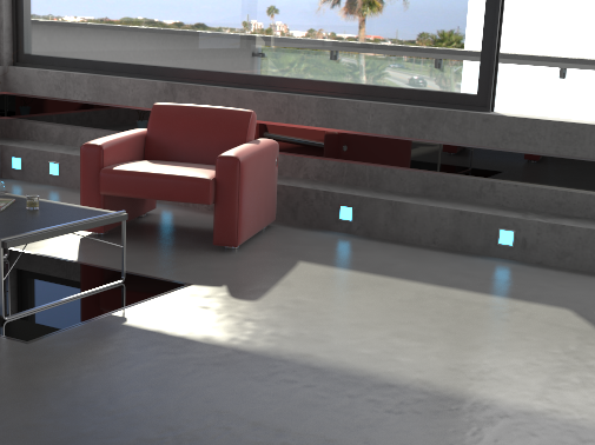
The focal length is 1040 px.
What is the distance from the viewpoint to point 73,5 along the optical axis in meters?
9.63

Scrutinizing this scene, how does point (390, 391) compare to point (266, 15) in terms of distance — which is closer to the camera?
point (390, 391)

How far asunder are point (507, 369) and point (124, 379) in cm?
184

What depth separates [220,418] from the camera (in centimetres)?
426

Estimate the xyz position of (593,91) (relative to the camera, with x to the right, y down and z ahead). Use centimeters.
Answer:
(274, -121, 973)

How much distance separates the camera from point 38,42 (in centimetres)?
989

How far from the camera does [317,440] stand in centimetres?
409

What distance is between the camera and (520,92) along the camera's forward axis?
10.1 metres

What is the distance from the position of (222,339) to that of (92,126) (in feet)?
15.4

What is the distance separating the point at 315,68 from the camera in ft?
28.1

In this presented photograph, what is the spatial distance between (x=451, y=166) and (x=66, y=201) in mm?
3152

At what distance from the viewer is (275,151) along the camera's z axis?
7.84 m

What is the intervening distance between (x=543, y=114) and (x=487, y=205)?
2.58 metres

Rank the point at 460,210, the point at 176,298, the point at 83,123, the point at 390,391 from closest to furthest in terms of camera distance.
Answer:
the point at 390,391
the point at 176,298
the point at 460,210
the point at 83,123

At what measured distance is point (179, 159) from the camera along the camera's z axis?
25.9ft

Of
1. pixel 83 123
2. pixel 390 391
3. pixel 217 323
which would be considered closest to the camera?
pixel 390 391

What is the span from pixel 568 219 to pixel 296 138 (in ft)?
7.66

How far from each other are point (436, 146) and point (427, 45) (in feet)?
2.59

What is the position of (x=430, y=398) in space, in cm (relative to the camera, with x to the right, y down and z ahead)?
(59, 78, 460)

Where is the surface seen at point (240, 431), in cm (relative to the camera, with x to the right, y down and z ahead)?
(-23, 84, 414)

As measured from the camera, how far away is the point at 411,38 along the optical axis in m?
8.11

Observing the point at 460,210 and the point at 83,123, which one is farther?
the point at 83,123

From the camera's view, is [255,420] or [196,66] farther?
[196,66]
